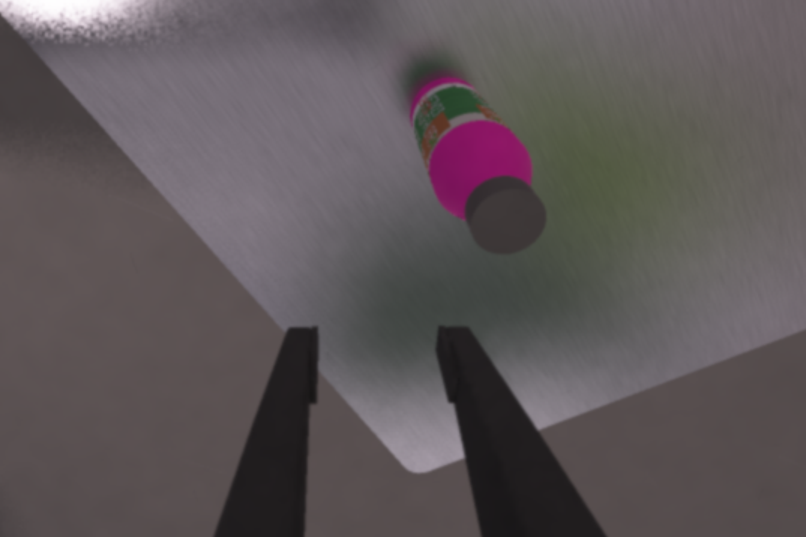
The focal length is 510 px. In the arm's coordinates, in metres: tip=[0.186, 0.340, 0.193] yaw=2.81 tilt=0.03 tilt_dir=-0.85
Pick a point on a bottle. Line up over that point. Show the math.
Bottle: at (478, 165)
Spot straight below the gripper: (358, 84)
Offset right in the picture: about 0.049 m
Offset up in the picture: about -0.004 m
Picture right, in the arm's axes = (cos(yaw), sin(yaw)) = (cos(2.81), sin(2.81)) = (-0.946, 0.326)
Picture up, in the arm's axes = (-sin(yaw), cos(yaw)) = (-0.326, -0.946)
Move = offset right * picture right + offset up * picture up = 0.049 * (-0.946, 0.326) + (-0.004) * (-0.326, -0.946) = (-0.045, 0.020) m
New position = tip + move = (0.186, 0.340) + (-0.045, 0.020) = (0.141, 0.360) m
Distance to move = sqrt((-0.045)^2 + 0.020^2) = 0.049 m
Already lined up (within 0.02 m)? 0.049 >= 0.02, so no
